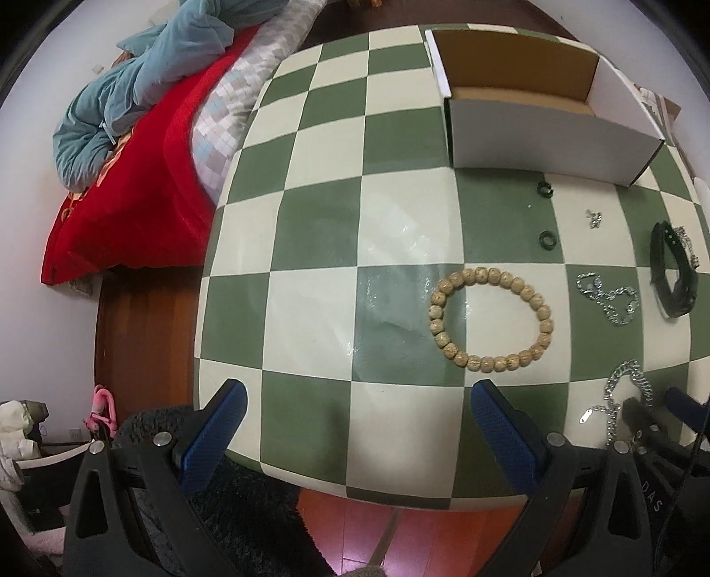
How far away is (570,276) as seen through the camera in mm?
145

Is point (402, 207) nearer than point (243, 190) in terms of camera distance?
Yes

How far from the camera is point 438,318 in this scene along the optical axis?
0.541 ft

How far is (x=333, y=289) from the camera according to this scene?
19.7 cm

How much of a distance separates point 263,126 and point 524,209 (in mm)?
298

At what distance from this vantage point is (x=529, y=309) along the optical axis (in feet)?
0.499

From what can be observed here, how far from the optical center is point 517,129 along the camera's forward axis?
12.8 centimetres

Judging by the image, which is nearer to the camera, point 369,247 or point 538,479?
point 538,479

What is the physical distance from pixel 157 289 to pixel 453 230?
3.889 feet

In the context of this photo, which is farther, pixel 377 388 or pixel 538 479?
pixel 377 388

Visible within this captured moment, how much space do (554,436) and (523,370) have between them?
0.094m

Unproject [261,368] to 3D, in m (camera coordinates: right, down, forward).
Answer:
(-0.076, 0.054, 0.203)

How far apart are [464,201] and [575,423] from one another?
17.8 centimetres

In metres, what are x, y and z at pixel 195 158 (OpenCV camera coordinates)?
(-0.234, -0.206, 0.302)

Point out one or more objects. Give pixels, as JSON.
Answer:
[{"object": "bead bracelet", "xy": [490, 318]}]

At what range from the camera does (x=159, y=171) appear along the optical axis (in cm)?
30.9

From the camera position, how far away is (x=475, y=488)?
139 millimetres

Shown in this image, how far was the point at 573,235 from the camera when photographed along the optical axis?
0.148 m
